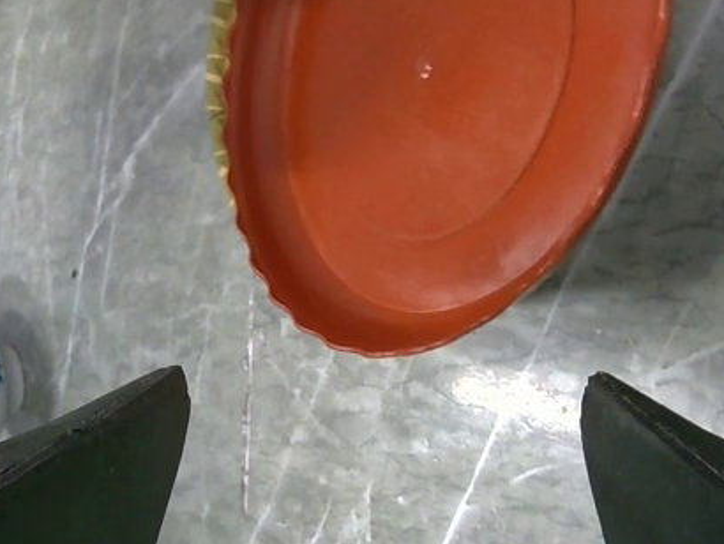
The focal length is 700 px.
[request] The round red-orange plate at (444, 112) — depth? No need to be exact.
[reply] Close to 22 cm.
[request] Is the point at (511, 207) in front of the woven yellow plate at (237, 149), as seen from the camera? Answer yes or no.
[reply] yes
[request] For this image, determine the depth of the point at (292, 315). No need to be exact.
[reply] The camera is 22 cm from the point at (292, 315).
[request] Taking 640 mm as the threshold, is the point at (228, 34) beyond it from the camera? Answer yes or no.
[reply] no
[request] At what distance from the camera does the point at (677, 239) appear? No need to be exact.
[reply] That's 18 cm.
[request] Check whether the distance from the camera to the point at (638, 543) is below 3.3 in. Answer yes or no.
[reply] no
